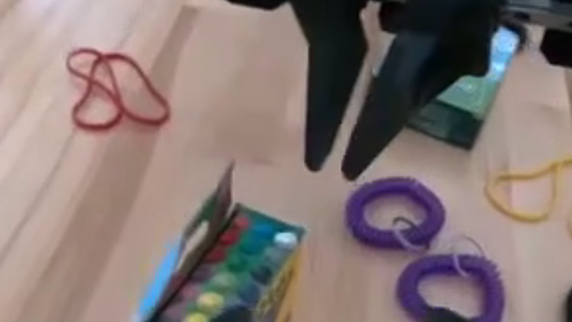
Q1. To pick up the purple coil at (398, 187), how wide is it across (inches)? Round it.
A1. 2 inches

